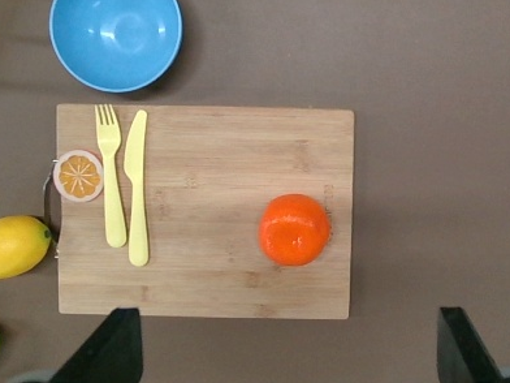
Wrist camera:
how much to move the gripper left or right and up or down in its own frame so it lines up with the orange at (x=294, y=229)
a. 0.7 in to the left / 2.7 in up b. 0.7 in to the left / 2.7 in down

b.

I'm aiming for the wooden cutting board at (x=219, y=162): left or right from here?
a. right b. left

b.

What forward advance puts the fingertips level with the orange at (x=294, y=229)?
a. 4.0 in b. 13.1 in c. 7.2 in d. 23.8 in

b.

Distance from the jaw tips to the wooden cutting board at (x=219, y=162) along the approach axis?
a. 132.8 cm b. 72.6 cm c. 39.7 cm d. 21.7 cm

c.

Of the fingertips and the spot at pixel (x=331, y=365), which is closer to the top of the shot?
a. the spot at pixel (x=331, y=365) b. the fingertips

b.

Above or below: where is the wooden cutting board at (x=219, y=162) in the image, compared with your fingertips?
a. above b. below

a.

